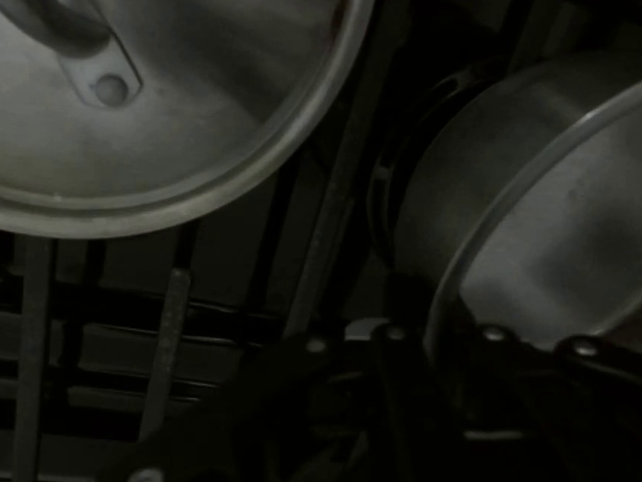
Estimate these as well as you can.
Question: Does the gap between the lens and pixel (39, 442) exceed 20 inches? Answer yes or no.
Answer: No.

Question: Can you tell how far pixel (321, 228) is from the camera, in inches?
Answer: 8.3 inches.

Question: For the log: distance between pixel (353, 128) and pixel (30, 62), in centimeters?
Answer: 10.2 centimeters.

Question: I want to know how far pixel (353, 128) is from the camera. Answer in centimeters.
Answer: 19.4 centimeters.

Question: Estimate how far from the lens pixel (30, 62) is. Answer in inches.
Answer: 6.3 inches.

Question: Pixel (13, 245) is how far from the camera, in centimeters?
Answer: 20.9 centimeters.

